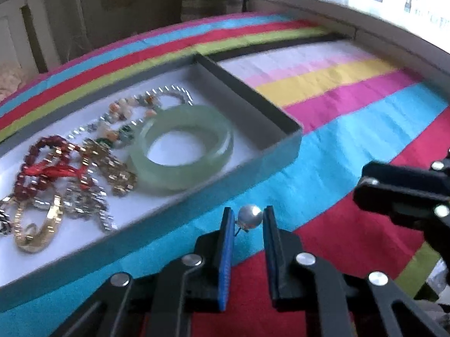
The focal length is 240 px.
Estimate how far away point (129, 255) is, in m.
0.126
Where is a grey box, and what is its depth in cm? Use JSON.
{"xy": [173, 214], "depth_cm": 12.7}
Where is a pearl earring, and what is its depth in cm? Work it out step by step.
Position in the image: (251, 216)
Edge pixels: (248, 230), (249, 204)
Apparent size = √((249 - 248)² + (230 - 204)²) = 26 px
Physical size ≈ 1.4 cm
Distance from the camera = focal length · physical size / apparent size = 240 · 1.4 / 26 = 12.9 cm
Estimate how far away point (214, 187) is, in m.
0.136
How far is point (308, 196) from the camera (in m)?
0.160
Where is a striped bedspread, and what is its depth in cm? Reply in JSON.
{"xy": [365, 104], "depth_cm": 24.2}
